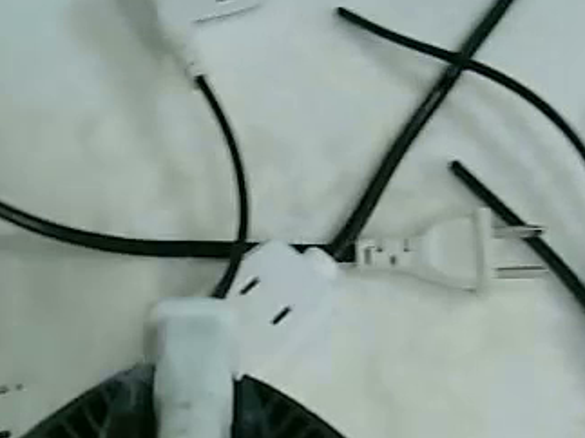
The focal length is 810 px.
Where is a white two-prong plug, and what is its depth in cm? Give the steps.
Location: (451, 252)
Edges: (441, 217), (459, 289)
Size in the image = √((459 - 441)² + (289 - 217)²) = 74 px
Actual size ≈ 2.1 cm
Distance from the camera = focal length · actual size / size in the image = 810 · 2.1 / 74 = 23.0 cm
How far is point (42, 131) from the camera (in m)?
0.26
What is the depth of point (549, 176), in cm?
25.0
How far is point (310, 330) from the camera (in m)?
0.21
